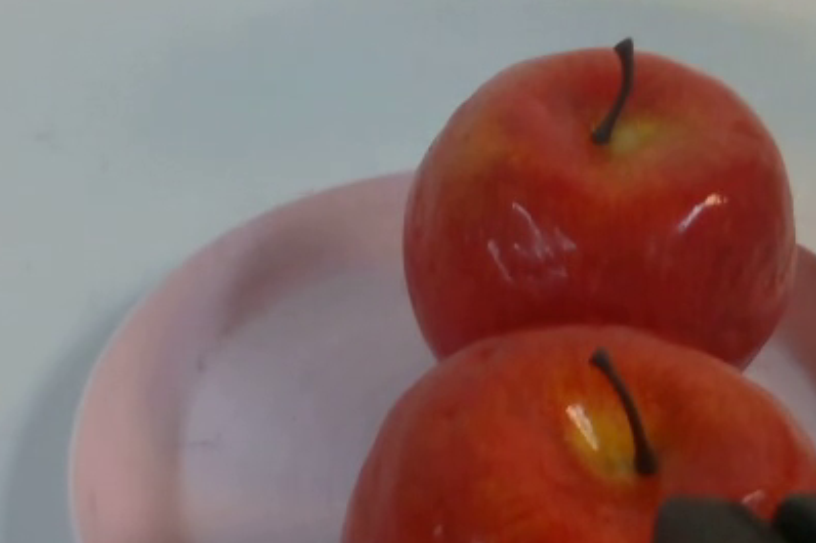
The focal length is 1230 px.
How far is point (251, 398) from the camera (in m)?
0.296
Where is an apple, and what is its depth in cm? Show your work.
Location: (605, 185)
Edge pixels: (411, 193), (793, 206)
Apparent span = sqrt((793 - 411)^2 + (206 - 193)^2) = 382 px
Physical span ≈ 7.4 cm
Distance = focal length * physical span / apparent span = 1230 * 7.4 / 382 = 23.8 cm
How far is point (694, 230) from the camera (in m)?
0.223
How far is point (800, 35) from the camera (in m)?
0.397
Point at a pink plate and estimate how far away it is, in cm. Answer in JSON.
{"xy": [242, 392], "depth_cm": 29.8}
